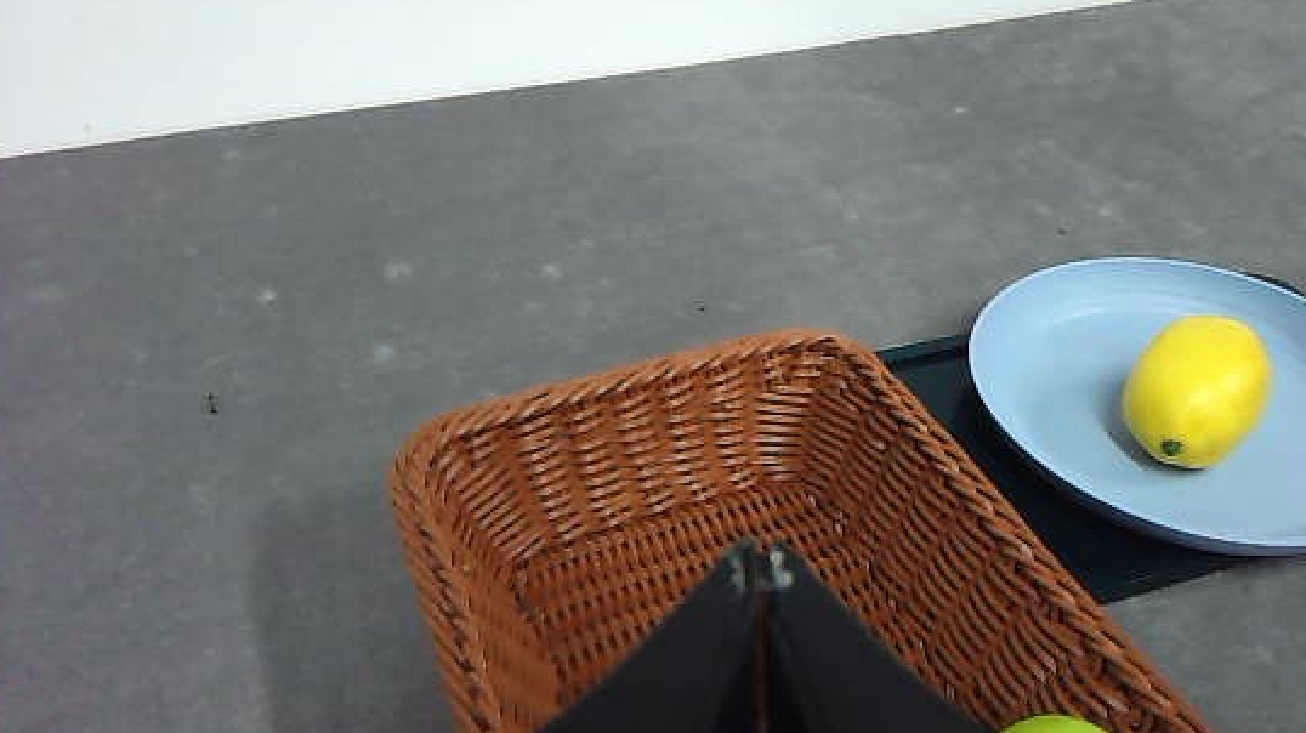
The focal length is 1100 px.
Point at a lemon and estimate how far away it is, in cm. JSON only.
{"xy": [1197, 389], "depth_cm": 47.1}
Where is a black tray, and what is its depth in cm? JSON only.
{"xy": [1113, 559], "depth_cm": 44.7}
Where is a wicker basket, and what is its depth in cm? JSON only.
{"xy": [566, 510], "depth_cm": 43.6}
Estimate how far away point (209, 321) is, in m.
0.553
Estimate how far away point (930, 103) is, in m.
0.785
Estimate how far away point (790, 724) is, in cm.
10.0
